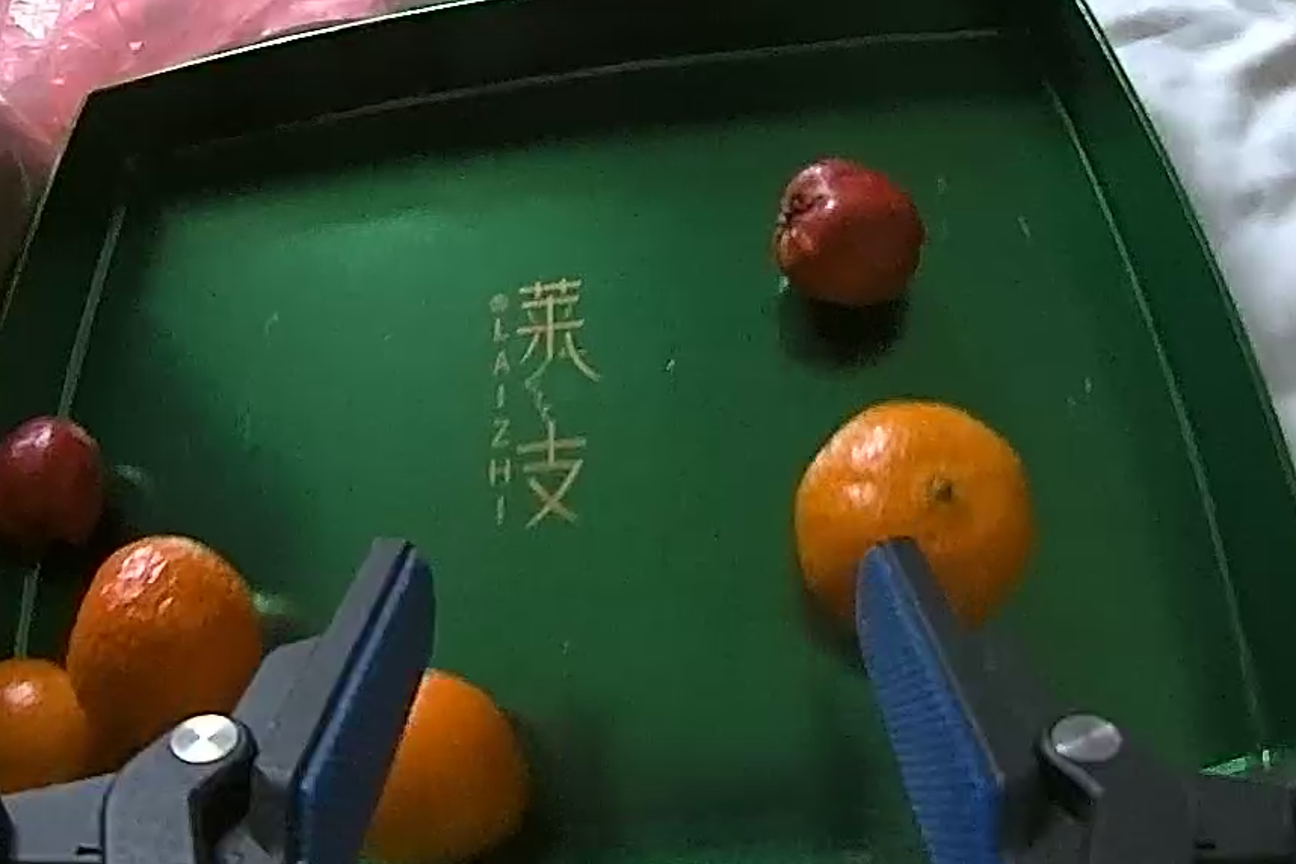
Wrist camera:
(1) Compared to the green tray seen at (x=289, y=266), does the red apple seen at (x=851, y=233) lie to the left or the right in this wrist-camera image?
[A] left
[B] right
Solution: [B] right
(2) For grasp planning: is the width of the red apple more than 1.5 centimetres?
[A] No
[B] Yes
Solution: [B] Yes
